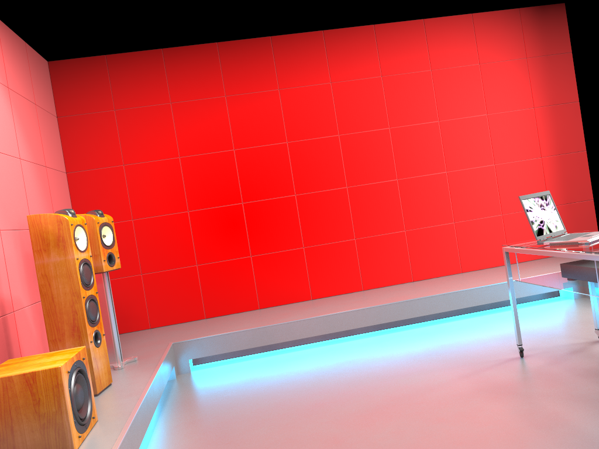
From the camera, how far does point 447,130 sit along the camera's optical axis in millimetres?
5051

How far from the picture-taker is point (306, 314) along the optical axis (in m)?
4.22

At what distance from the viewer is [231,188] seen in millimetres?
4792

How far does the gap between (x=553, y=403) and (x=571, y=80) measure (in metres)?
3.91

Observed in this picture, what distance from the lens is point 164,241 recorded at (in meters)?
4.72

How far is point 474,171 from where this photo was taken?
5088 mm

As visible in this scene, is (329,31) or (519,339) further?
(329,31)

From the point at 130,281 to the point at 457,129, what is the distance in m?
3.41

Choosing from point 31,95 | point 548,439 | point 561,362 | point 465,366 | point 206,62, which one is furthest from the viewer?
point 206,62

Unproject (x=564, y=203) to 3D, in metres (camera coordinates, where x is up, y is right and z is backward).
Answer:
(0.21, 2.66, -5.21)

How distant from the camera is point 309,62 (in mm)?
4883

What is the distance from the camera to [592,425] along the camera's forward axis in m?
2.17

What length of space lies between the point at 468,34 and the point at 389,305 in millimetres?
2830

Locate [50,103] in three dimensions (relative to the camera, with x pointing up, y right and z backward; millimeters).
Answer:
(1043, -2150, -4481)

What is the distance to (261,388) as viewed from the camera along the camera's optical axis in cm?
333

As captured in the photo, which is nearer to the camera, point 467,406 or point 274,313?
point 467,406

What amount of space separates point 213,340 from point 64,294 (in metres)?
1.39

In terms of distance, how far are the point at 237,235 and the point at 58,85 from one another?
6.77ft

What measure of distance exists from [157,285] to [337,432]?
8.84 ft

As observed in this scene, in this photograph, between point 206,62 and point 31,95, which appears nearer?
point 31,95

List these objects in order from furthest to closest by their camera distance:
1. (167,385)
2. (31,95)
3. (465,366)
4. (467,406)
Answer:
(31,95)
(167,385)
(465,366)
(467,406)

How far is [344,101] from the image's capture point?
194 inches

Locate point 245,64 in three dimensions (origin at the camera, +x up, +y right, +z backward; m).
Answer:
(1.49, -0.50, -4.81)
